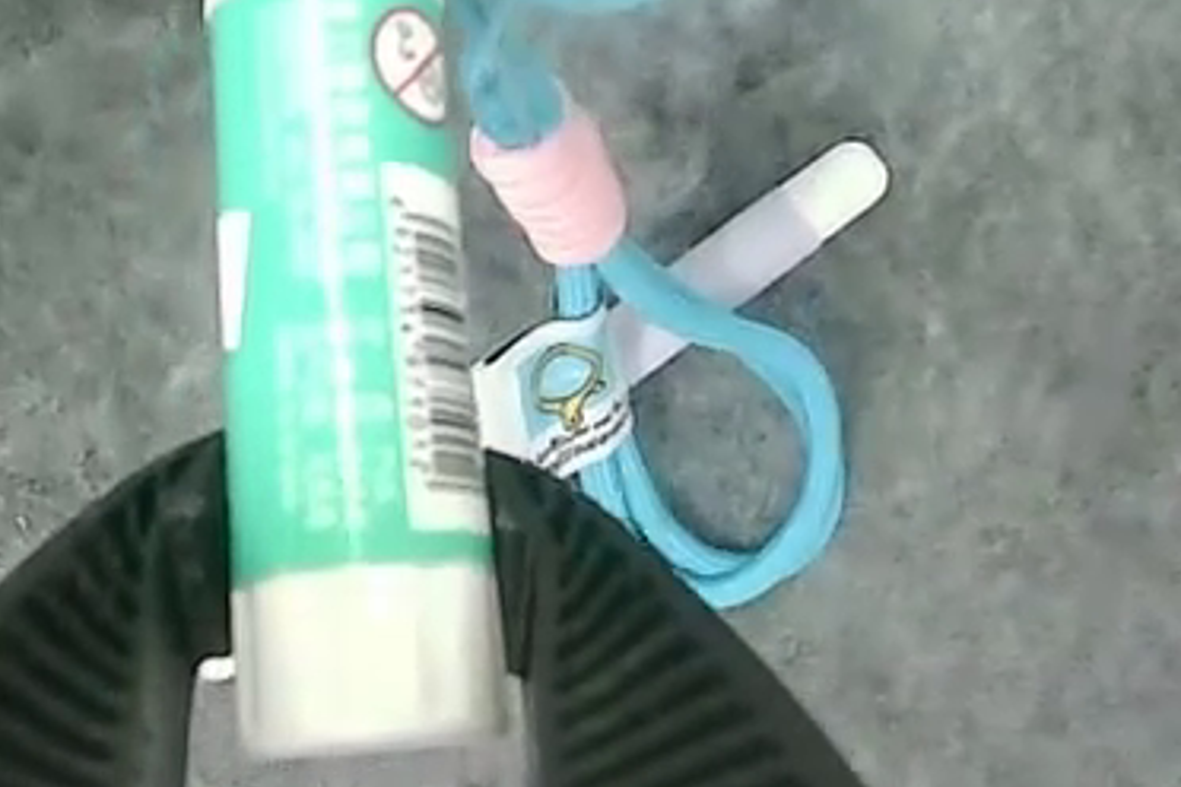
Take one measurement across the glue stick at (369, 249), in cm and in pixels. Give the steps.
True size: about 2.0 cm
Edges: (220, 261), (457, 243)
Size in pixels = sqrt((457 - 220)^2 + (261 - 243)^2) = 238 px
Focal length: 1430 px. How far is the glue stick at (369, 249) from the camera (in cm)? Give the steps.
Distance from the camera = focal length * true size / size in pixels = 1430 * 2.0 / 238 = 12.0 cm
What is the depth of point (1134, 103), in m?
0.236
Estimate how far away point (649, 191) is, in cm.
23.7
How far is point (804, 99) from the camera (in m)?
0.234
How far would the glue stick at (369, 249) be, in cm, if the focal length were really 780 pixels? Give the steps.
Distance from the camera = focal length * true size / size in pixels = 780 * 2.0 / 238 = 6.6 cm
